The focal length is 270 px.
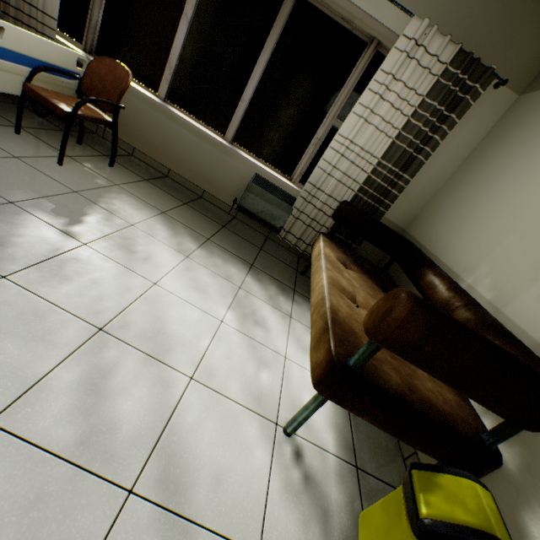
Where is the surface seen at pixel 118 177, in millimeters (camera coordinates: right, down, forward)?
(-1532, -934, 2730)

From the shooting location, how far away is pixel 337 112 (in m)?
3.09

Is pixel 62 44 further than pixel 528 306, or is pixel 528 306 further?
pixel 62 44

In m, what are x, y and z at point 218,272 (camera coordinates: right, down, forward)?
(-0.44, 0.02, 2.27)

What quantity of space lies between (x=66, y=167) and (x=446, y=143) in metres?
3.76

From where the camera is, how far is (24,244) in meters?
1.48

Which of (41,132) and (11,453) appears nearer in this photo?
(11,453)

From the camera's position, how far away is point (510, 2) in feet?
7.96

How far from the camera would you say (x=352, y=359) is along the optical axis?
1.15 metres

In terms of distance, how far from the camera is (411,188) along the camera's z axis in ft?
10.3

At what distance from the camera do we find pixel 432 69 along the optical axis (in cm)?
259

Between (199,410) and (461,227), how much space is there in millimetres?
2523

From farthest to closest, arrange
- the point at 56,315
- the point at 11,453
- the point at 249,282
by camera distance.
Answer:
the point at 249,282, the point at 56,315, the point at 11,453

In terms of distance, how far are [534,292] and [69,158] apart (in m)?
3.69

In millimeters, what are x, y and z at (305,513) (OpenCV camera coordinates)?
(146, 1018, 1129)

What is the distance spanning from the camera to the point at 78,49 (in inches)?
123

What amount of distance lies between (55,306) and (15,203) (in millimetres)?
916

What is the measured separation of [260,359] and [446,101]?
2985mm

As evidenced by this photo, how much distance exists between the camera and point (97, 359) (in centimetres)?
119

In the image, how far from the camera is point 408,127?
110 inches

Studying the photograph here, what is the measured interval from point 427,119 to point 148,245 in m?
2.94

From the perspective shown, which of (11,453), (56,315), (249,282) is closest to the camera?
(11,453)

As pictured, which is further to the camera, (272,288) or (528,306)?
(272,288)
